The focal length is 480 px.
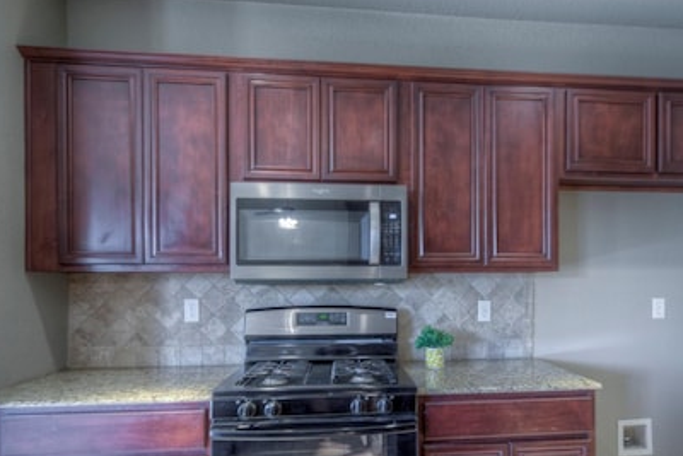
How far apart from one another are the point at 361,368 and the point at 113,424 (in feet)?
3.37

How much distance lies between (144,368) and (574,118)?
2.54m

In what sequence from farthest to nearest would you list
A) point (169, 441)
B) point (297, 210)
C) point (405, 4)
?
point (405, 4) > point (297, 210) > point (169, 441)

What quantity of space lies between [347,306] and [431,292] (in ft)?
1.56

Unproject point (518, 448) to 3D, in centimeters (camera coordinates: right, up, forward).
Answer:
(77, -96, 192)

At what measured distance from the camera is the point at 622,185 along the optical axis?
2.54 m

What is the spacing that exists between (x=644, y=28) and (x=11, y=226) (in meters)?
3.48

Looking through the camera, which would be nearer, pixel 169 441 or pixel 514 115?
pixel 169 441

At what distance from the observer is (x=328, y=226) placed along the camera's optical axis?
2.29 m

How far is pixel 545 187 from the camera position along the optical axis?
7.68ft

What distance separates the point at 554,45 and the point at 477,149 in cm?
98

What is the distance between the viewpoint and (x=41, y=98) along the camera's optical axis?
2.36 metres

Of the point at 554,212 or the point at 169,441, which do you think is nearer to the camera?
the point at 169,441

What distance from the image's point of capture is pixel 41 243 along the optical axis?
2.30 meters

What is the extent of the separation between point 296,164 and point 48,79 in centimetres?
115

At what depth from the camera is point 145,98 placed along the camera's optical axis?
236cm

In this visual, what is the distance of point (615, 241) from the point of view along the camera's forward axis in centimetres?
264

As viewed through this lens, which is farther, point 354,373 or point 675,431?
point 675,431

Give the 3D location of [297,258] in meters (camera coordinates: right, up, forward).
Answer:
(-0.19, -0.15, 2.27)

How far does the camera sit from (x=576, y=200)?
265cm

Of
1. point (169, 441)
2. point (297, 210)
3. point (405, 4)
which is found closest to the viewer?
point (169, 441)

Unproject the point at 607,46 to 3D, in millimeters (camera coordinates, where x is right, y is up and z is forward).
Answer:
(1577, 1061, 2787)

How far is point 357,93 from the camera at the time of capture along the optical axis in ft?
7.76
